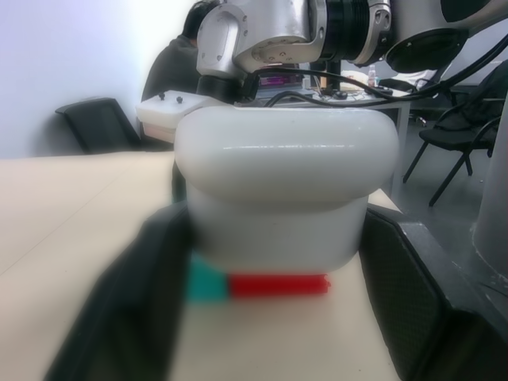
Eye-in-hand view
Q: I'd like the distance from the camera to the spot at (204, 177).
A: About 3.0 inches.
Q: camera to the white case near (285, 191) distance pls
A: About 3.0 inches.
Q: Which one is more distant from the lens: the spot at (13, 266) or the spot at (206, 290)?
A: The spot at (13, 266).
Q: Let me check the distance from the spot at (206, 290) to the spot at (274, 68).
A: About 8.4 inches.
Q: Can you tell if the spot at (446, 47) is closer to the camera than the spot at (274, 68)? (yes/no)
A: Yes.
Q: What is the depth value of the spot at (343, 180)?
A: About 2.9 inches.
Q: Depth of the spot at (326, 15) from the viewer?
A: About 9.9 inches.
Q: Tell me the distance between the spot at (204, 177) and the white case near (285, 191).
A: About 0.8 inches.
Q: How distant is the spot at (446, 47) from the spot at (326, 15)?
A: About 4.0 inches.
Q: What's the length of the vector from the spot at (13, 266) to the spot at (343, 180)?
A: About 13.5 inches.
